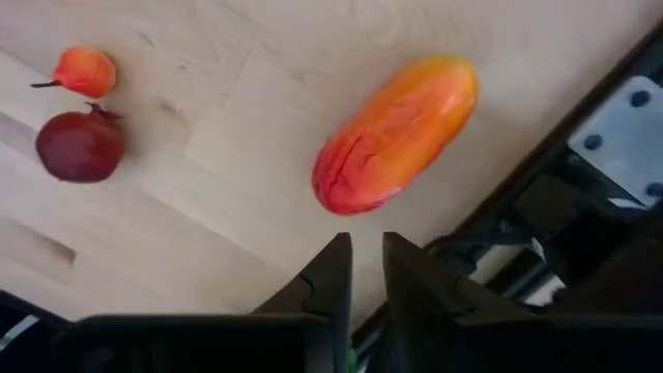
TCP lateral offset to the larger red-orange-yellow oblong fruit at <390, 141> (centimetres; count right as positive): 2.1
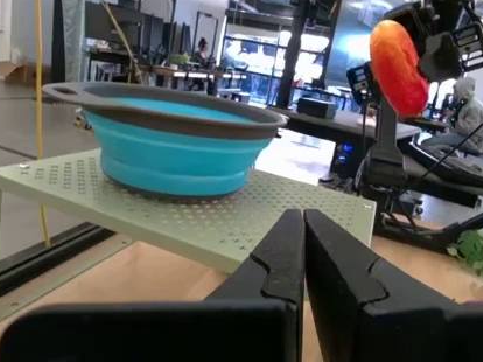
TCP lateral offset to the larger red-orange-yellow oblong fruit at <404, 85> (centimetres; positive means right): 14.9
